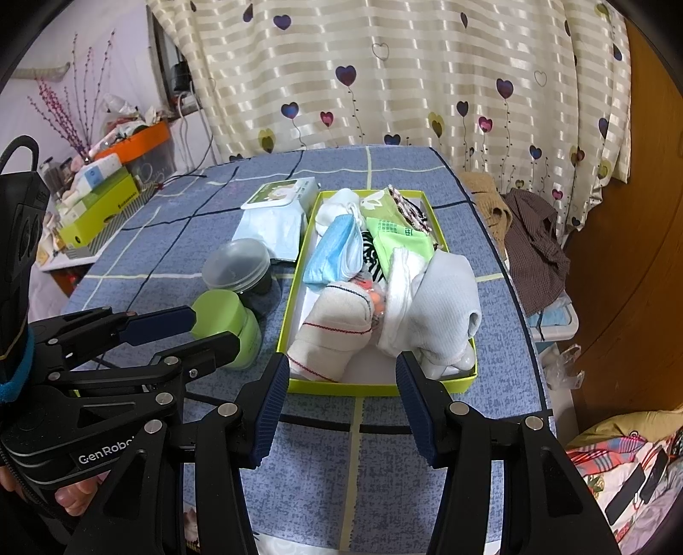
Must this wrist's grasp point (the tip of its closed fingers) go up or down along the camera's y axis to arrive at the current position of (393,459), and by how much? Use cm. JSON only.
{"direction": "down", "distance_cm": 8.6}

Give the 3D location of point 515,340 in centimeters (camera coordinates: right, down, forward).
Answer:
(16.6, 4.7, 20.7)

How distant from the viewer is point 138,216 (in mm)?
507

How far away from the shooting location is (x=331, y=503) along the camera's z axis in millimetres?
140

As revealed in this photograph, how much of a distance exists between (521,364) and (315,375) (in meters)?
0.182

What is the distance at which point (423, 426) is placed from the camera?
0.246ft

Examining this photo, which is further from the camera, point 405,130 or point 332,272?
point 405,130

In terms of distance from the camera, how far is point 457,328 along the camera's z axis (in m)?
0.161

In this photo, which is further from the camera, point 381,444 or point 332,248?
point 332,248

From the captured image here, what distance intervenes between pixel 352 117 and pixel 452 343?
0.708 meters

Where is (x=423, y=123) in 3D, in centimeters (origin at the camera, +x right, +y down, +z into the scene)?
(23.5, -47.1, 60.8)

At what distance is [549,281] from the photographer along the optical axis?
0.584 m

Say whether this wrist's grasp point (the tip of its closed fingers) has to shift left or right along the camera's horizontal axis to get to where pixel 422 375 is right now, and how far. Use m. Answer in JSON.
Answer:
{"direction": "right", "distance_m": 0.031}

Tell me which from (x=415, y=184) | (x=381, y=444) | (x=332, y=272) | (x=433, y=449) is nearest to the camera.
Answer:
(x=433, y=449)

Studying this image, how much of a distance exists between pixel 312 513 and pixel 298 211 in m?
0.286

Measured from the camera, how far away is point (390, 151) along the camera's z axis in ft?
1.867

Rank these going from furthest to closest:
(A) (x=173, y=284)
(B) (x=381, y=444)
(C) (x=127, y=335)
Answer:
1. (A) (x=173, y=284)
2. (B) (x=381, y=444)
3. (C) (x=127, y=335)

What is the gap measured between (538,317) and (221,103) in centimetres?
107.5

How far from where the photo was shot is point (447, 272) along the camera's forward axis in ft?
0.609

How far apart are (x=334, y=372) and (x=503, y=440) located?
0.447 feet

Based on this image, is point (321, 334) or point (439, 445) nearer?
point (439, 445)

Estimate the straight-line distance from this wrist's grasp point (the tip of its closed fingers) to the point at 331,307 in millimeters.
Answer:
69

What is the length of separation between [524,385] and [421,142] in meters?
0.699

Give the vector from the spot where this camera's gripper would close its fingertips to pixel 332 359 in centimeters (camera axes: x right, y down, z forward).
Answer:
(-0.7, 1.3, 5.5)

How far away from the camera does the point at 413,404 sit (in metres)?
0.088

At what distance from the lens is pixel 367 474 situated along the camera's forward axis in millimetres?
154

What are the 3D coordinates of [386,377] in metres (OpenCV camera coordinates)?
(0.038, 0.071, 0.204)
